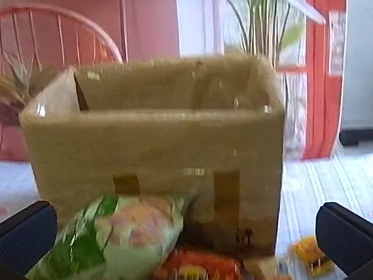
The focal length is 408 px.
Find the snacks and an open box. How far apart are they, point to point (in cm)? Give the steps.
Snacks: pixel (177, 266), depth ≈ 38.7 cm
Open box: pixel (155, 146), depth ≈ 42.9 cm
Difference in the image plane ≈ 12.0 cm
Depth difference = 42.9 − 38.7 = 4.2 cm
Straight-line distance = √(difference in the image plane² + depth difference²) = √(12.0² + 4.2²) = 12.7 cm
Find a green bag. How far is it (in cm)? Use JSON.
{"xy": [117, 243], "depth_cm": 34.0}
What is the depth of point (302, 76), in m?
0.881
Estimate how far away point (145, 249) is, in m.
0.345
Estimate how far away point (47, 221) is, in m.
0.117
